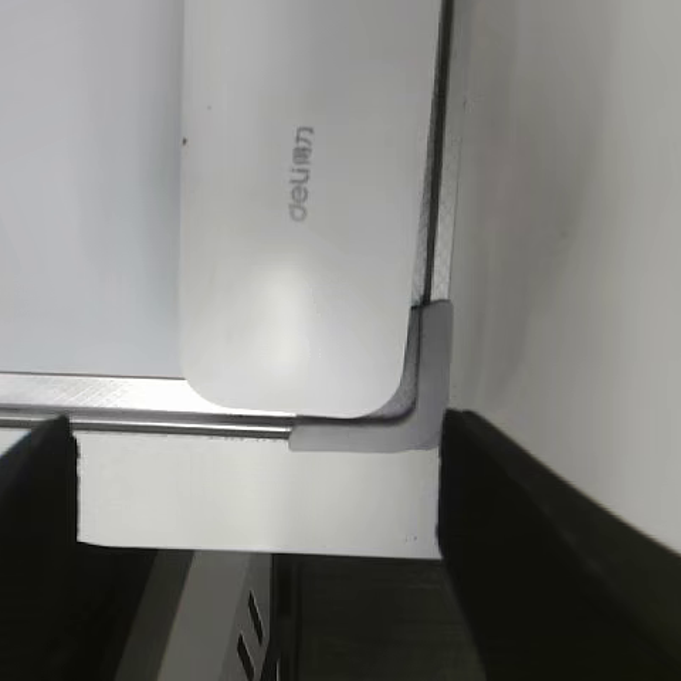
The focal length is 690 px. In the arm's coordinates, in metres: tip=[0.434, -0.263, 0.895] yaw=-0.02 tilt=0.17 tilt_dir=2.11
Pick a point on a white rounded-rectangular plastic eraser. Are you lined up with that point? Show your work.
White rounded-rectangular plastic eraser: pixel (307, 92)
Going straight down, the gripper lands at: (274, 322)
Offset right in the image ≈ 0.009 m
Offset up in the image ≈ 0.063 m
Image right, in the arm's axes = (cos(yaw), sin(yaw)) = (cos(-0.02), sin(-0.02)) = (1.000, -0.020)
Image up, in the arm's axes = (-sin(yaw), cos(yaw)) = (0.020, 1.000)
Move = offset right · image right + offset up · image up = 0.009 · (1.000, -0.020) + 0.063 · (0.020, 1.000) = (0.010, 0.063) m
Goal = tip + move = (0.434, -0.263) + (0.010, 0.063) = (0.444, -0.200) m
Length of the move = √(0.010² + 0.063²) = 0.064 m
Lined up (within 0.02 m)? 0.064 ≥ 0.02, so no
